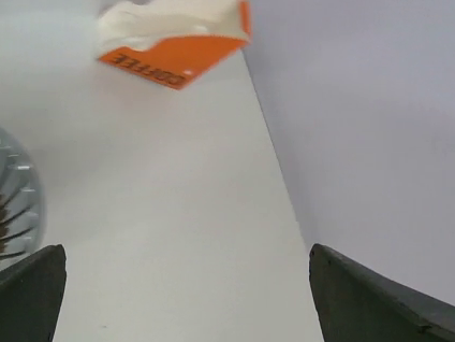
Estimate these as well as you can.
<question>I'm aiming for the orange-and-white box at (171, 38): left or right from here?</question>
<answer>left</answer>
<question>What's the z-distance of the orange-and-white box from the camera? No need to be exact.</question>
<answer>18 inches</answer>
